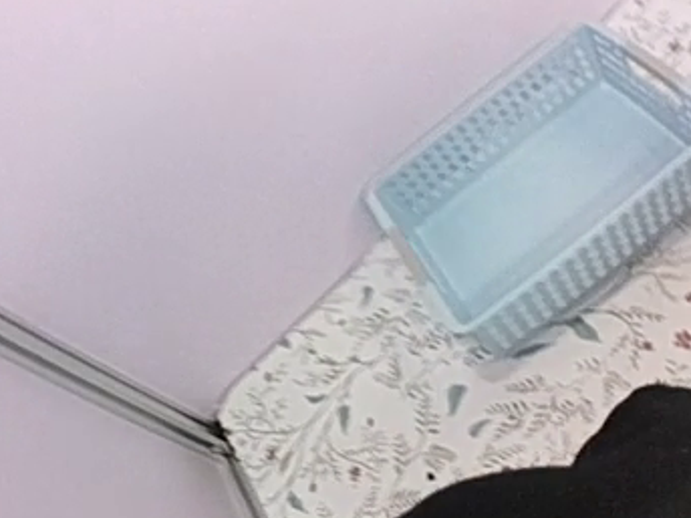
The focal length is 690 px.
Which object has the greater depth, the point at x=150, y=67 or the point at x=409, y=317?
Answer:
The point at x=409, y=317 is further.
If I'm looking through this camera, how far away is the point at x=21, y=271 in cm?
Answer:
Roughly 56.9 centimetres.
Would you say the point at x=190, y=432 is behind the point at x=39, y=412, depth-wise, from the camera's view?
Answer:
yes
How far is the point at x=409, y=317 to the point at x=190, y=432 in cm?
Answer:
That's roughly 28.1 centimetres.
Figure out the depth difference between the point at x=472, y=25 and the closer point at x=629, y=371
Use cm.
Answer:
About 13.2 centimetres.
